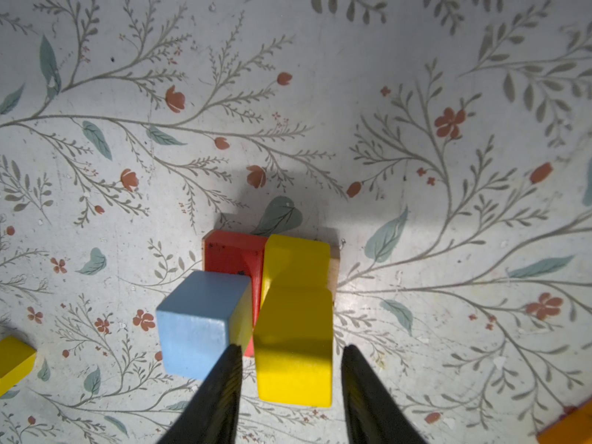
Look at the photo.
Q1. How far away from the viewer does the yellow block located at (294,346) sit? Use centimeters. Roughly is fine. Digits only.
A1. 9

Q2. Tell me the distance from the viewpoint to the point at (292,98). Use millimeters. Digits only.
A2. 121

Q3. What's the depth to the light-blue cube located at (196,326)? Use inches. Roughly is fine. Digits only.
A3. 4

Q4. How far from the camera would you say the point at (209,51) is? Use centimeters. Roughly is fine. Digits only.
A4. 12

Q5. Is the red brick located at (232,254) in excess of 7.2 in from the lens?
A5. No.

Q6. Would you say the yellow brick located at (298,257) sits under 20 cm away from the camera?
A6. Yes.

